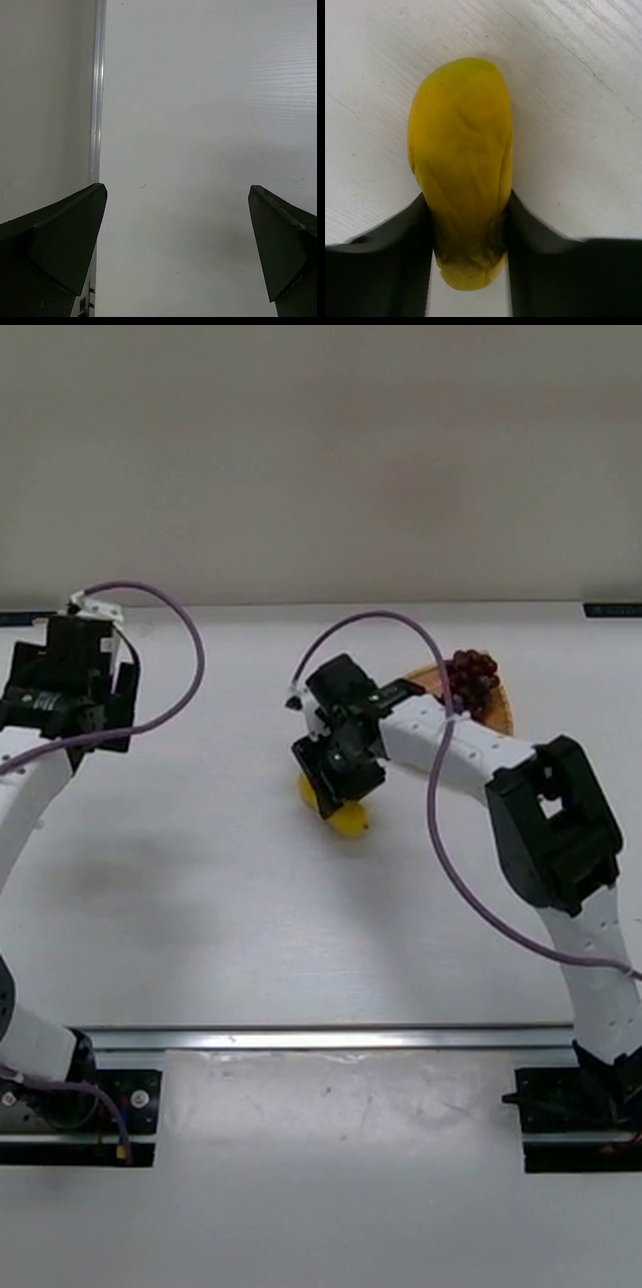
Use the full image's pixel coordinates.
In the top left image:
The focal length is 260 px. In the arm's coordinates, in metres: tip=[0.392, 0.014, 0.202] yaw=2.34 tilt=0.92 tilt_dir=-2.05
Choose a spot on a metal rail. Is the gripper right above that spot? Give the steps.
Metal rail: at (98, 92)
Spot straight below the gripper: (241, 169)
Gap right in the picture ≈ -0.231 m
Gap up in the picture ≈ 0.118 m
Picture right, in the arm's axes = (cos(yaw), sin(yaw)) = (cos(2.34), sin(2.34)) = (-0.696, 0.718)
Picture up, in the arm's axes = (-sin(yaw), cos(yaw)) = (-0.718, -0.696)
Move = gap right * picture right + gap up * picture up = -0.231 * (-0.696, 0.718) + 0.118 * (-0.718, -0.696) = (0.076, -0.248) m
Goal = tip + move = (0.392, 0.014) + (0.076, -0.248) = (0.468, -0.234) m
Length of the move = sqrt(0.076^2 + (-0.248)^2) = 0.259 m
Lined up (within 0.02 m)? 0.259 >= 0.02, so no
